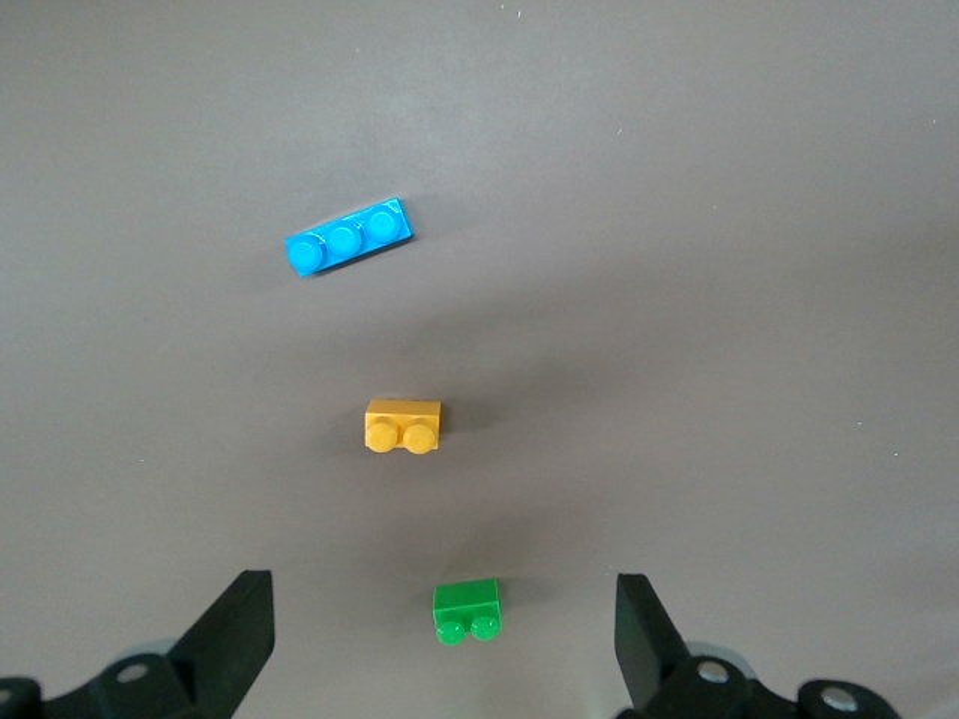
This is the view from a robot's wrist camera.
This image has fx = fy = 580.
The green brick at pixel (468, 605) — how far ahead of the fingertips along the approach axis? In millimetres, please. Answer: 362
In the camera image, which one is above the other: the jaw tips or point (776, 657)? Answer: the jaw tips
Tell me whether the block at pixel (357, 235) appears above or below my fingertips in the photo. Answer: above
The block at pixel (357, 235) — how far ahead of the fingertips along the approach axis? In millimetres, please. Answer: 287
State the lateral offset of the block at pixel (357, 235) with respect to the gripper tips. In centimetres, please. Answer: left: 8.6
